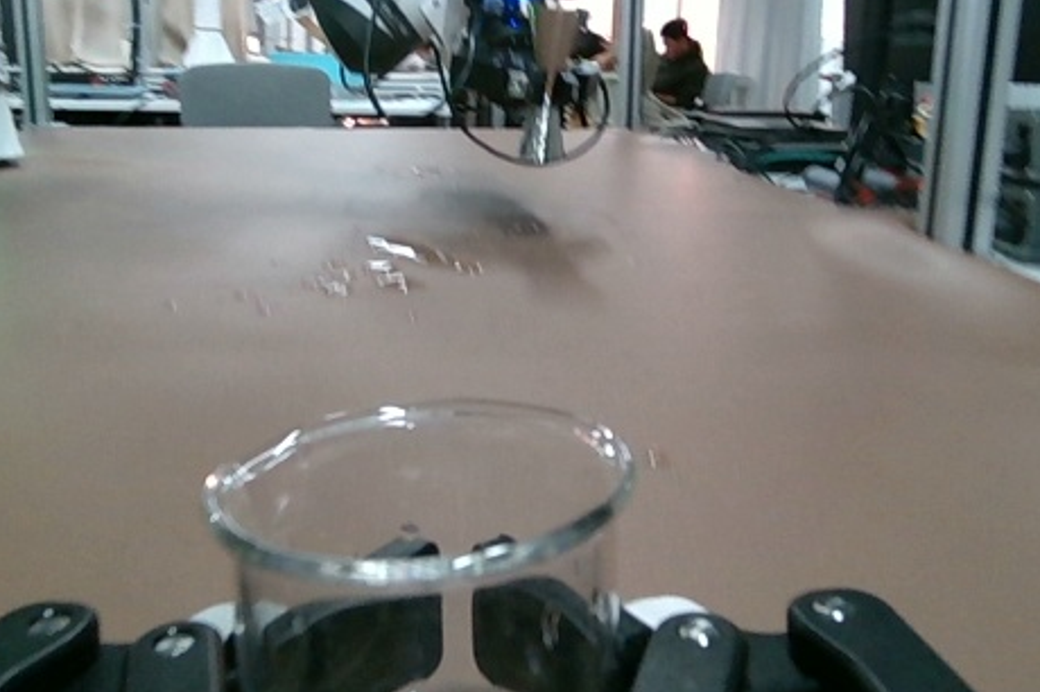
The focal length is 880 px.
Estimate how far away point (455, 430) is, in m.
0.140
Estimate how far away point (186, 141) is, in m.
1.410
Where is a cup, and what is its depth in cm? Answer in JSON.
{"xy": [473, 672], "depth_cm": 10.1}
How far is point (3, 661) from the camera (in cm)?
9.4
